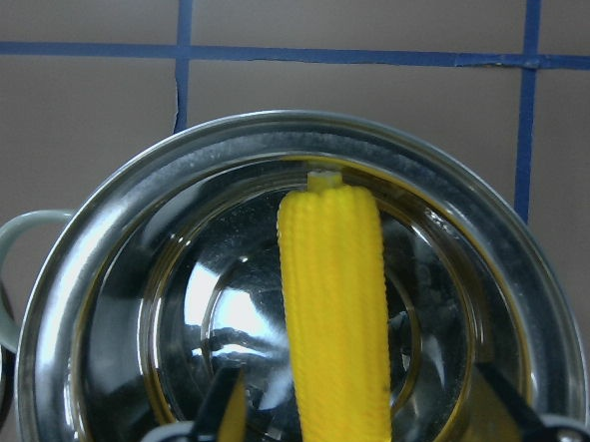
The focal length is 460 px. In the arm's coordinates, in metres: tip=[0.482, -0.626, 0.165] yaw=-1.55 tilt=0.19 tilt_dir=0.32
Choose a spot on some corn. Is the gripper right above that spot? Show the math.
Corn: pixel (335, 315)
Spot straight below the gripper: (355, 342)
Gap right in the picture: about -0.010 m
Gap up in the picture: about 0.013 m
Picture right, in the arm's axes = (cos(yaw), sin(yaw)) = (cos(-1.55), sin(-1.55)) = (0.021, -1.000)
Picture up, in the arm's axes = (-sin(yaw), cos(yaw)) = (1.000, 0.021)
Move = gap right * picture right + gap up * picture up = -0.010 * (0.021, -1.000) + 0.013 * (1.000, 0.021) = (0.013, 0.010) m
New position = tip + move = (0.482, -0.626) + (0.013, 0.010) = (0.495, -0.616) m
Distance to move = sqrt(0.013^2 + 0.010^2) = 0.016 m
Lined up (within 0.02 m)? 0.016 < 0.02, so yes
